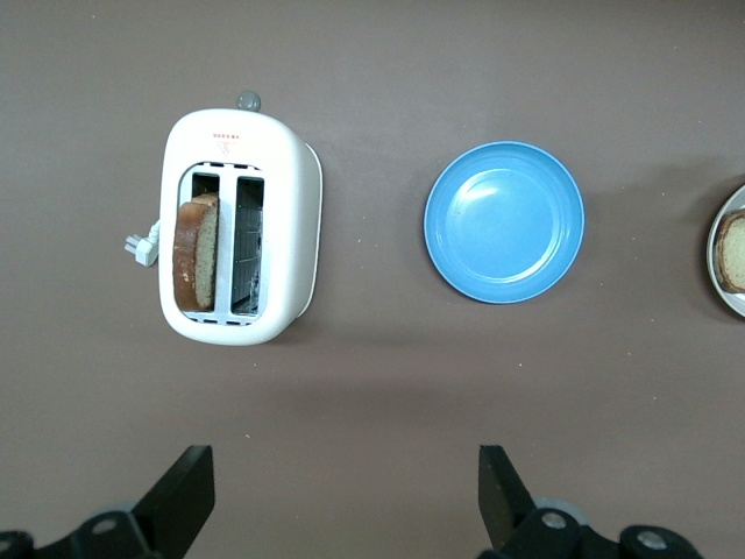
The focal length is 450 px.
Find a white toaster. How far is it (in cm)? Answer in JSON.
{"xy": [236, 154], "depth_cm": 40.2}
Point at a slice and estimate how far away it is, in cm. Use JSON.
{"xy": [194, 239], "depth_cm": 37.4}
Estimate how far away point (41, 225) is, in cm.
57.0
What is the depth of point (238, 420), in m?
0.61
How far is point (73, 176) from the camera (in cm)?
56.3
